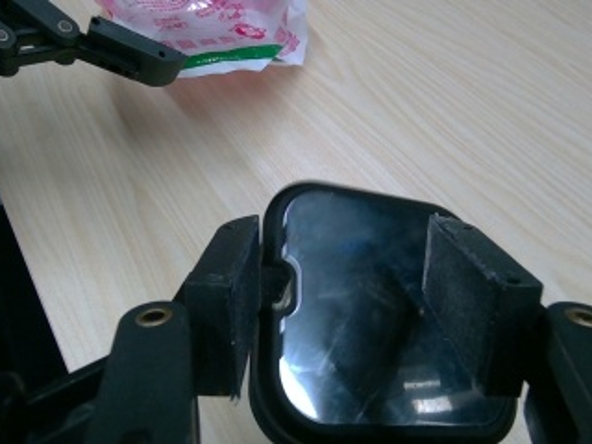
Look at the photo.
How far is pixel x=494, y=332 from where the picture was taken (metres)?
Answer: 0.071 m
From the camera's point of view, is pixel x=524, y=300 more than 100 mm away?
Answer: nope
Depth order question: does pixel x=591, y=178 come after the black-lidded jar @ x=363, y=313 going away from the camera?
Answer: yep
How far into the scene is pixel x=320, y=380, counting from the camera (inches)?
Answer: 3.7 in
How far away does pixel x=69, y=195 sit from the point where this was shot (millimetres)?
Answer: 244 mm
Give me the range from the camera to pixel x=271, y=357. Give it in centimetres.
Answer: 9.5 cm
